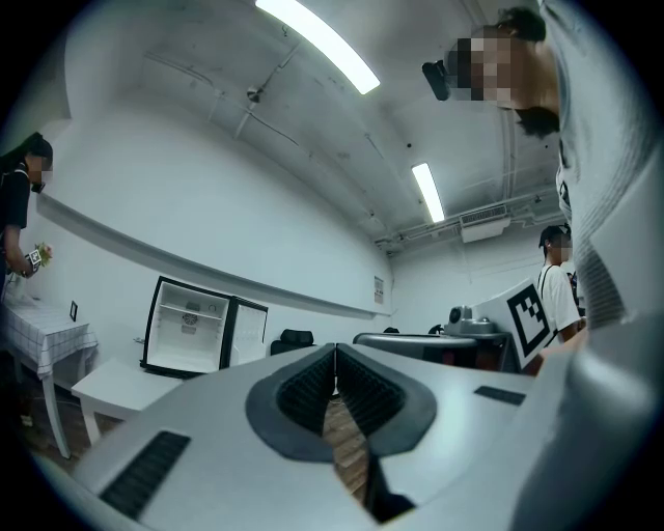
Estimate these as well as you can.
Q: Compute the depth difference, point (387, 271) minus point (459, 315). Report lengths in m.
A: Around 3.56 meters deeper.
Q: Can you see whether point (253, 141) or point (206, 352) is farther from the camera?
A: Point (253, 141) is more distant.
Q: Would point (451, 215) be more than 4 meters from the camera in this shot? (Y/N)
A: N
